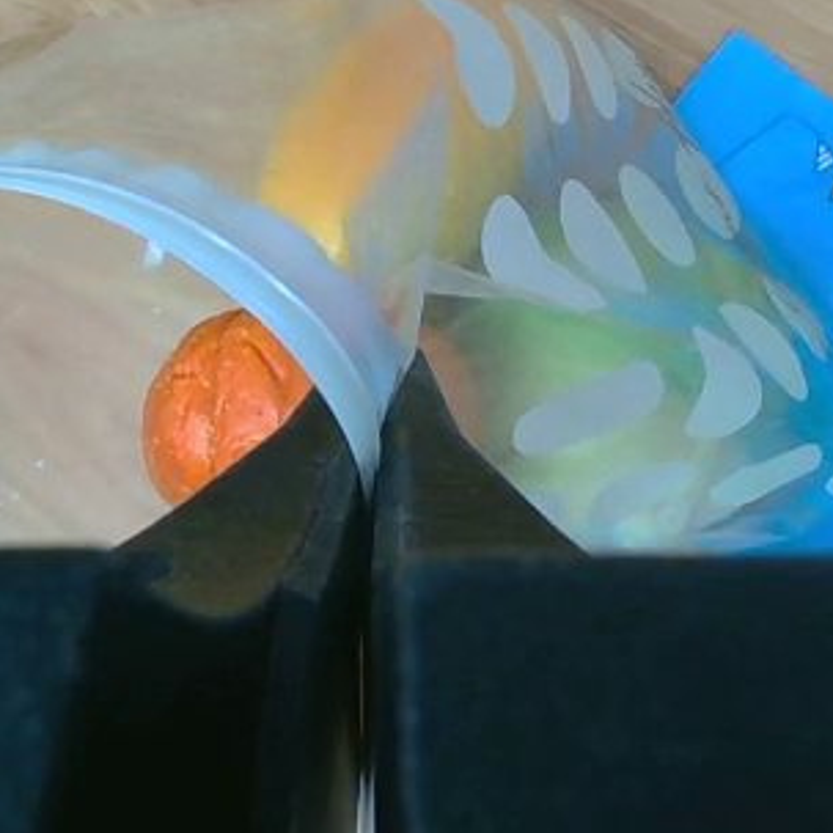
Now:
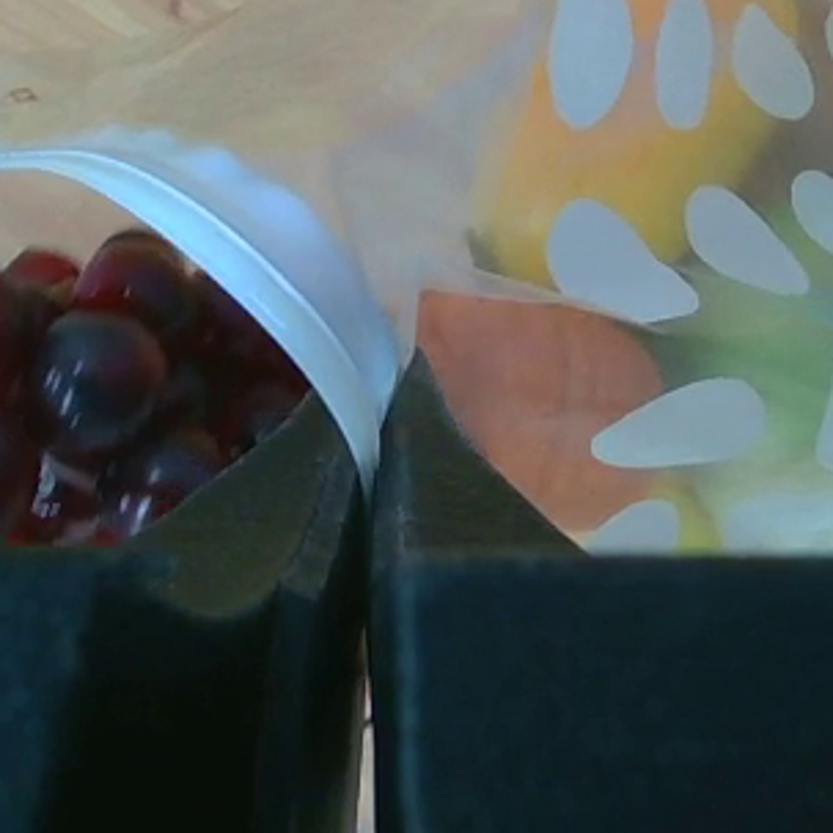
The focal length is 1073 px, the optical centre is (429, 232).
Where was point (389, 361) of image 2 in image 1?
moved
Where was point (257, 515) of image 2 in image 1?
on the gripper
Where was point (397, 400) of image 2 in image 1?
on the gripper
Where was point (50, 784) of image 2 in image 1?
on the gripper
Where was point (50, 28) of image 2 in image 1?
out of view
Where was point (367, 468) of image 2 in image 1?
on the gripper
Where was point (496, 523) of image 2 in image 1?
on the gripper
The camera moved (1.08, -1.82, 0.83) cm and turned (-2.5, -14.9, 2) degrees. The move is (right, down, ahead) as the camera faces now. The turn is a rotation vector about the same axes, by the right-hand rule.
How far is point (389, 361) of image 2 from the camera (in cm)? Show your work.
Match in image 1: it moved, so can't triangulate
Depth by eye ≈ 12.3 cm
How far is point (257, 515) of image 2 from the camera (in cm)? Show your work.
Match in image 1: it moves with the camera, so can't triangulate
Depth by eye ≈ 8.7 cm
